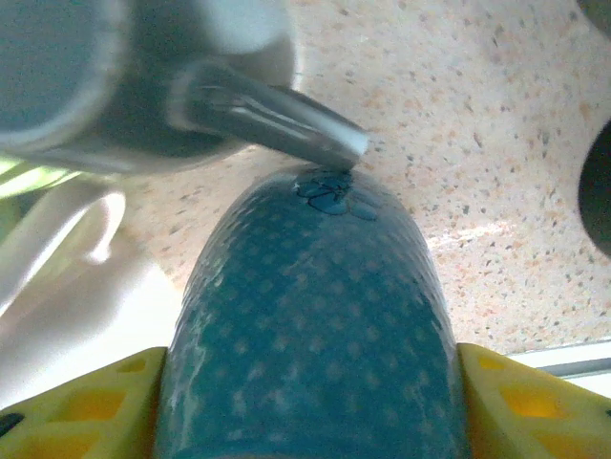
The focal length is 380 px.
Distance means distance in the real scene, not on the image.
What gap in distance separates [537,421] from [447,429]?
0.015 m

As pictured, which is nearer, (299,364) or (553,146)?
(299,364)

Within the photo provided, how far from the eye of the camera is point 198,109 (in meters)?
0.077

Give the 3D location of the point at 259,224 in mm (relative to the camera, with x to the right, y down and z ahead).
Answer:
(-12, -2, 95)

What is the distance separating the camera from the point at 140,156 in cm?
7.8

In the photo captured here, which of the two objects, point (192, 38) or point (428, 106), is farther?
point (428, 106)

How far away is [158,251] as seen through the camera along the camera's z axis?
185 millimetres

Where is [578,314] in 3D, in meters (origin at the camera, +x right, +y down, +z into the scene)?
(0.127, 0.038, 0.173)

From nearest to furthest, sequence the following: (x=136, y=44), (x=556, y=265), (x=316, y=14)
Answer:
(x=136, y=44) → (x=316, y=14) → (x=556, y=265)

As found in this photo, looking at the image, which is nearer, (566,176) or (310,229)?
(310,229)

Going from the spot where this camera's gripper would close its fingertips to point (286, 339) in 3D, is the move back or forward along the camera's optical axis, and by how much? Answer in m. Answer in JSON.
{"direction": "back", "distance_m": 0.025}

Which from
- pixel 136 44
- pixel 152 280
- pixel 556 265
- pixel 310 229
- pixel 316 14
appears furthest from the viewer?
pixel 152 280

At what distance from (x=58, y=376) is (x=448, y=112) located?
0.175 m

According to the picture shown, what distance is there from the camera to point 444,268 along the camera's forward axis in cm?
17.3

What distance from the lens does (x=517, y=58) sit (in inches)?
5.60

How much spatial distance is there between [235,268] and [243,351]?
0.88 inches

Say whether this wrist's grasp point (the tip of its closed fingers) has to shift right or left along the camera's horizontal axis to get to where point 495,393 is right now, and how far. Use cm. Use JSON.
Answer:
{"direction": "right", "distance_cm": 3.5}

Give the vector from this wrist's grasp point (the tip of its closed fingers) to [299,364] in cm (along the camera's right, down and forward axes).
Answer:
(-0.3, -1.2, -2.8)

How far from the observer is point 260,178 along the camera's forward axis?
16.8cm

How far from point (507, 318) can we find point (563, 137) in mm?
85

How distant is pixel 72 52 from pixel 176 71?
0.057 feet

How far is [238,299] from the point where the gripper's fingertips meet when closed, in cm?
3.1

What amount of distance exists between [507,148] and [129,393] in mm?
157

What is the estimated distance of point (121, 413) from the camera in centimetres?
6.9

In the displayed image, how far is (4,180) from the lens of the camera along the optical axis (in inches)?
5.04

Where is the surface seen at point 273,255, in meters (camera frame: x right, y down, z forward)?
(-0.007, 0.005, 0.084)

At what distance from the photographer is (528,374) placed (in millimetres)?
75
